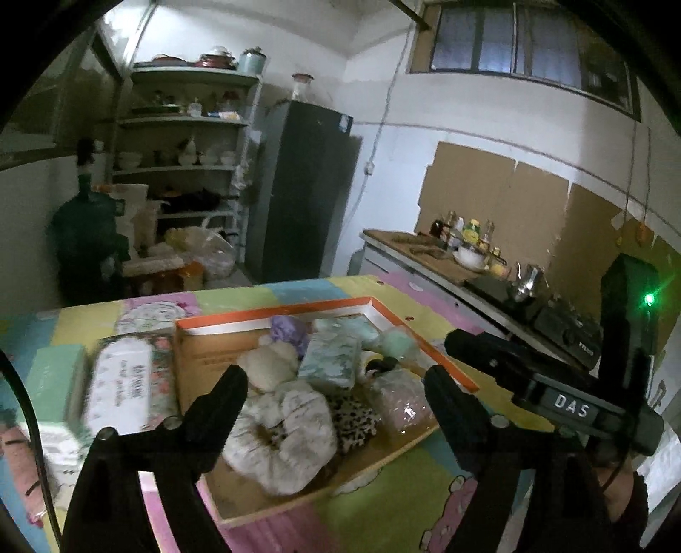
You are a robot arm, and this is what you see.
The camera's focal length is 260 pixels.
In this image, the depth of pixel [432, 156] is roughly 1463 mm.
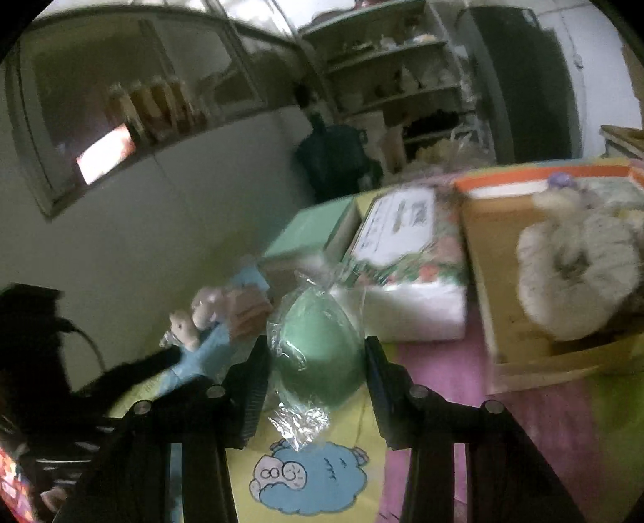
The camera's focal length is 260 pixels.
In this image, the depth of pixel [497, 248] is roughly 184 mm.
